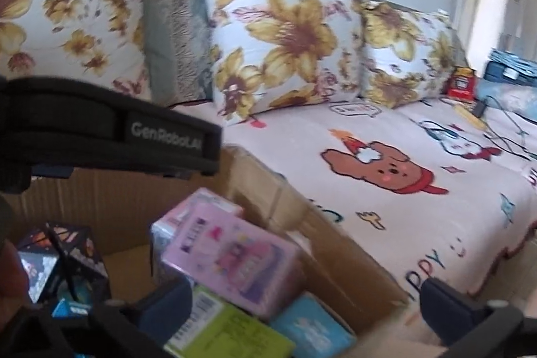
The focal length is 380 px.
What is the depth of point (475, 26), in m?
2.333
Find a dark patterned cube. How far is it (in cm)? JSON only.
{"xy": [59, 259], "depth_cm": 17.7}
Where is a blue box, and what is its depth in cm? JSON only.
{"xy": [312, 331], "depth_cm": 19.5}
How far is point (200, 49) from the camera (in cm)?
81.8
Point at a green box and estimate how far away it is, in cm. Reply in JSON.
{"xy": [235, 344], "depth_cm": 17.3}
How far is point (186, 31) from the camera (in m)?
0.781
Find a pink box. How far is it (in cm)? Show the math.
Location: (235, 259)
Edges: (216, 294), (256, 225)
Size in the image = sqrt((256 - 216)**2 + (294 - 225)**2) = 80 px
Actual size ~ 4.1 cm
Depth = focal length * actual size / size in the image = 380 * 4.1 / 80 = 19.5 cm
